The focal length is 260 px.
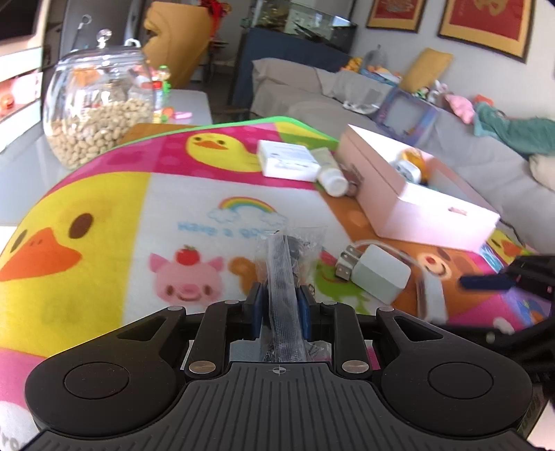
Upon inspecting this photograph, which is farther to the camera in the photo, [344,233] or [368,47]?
[368,47]

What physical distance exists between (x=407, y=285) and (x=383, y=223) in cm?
7.2

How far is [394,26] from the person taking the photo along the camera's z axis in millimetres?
1445

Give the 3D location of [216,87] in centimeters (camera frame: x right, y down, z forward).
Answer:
(-84.5, -193.4, 310.6)

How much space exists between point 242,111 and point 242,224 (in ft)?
5.950

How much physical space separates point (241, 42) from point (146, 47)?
0.898 m

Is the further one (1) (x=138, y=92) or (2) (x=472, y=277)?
(1) (x=138, y=92)

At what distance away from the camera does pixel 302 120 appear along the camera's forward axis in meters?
1.121

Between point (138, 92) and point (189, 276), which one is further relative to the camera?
point (138, 92)

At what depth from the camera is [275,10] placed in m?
1.675

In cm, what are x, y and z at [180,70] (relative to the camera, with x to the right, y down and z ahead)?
(-76.1, -123.1, 164.1)

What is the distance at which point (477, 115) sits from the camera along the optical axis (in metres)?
0.839

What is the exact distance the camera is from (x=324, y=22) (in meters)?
1.909

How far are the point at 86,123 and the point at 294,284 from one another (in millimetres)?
504

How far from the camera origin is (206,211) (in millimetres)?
224

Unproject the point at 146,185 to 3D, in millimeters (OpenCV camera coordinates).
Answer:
(-130, -43, 230)

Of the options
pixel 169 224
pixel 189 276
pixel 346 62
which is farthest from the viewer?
pixel 346 62

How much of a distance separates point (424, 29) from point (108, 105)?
198.4cm

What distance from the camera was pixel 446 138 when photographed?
3.298 feet

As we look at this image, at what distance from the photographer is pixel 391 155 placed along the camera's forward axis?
16.14 inches

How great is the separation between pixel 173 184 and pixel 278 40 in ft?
7.066

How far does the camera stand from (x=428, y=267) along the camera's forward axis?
0.245 metres

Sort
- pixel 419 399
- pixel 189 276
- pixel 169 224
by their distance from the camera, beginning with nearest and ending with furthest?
pixel 419 399
pixel 189 276
pixel 169 224
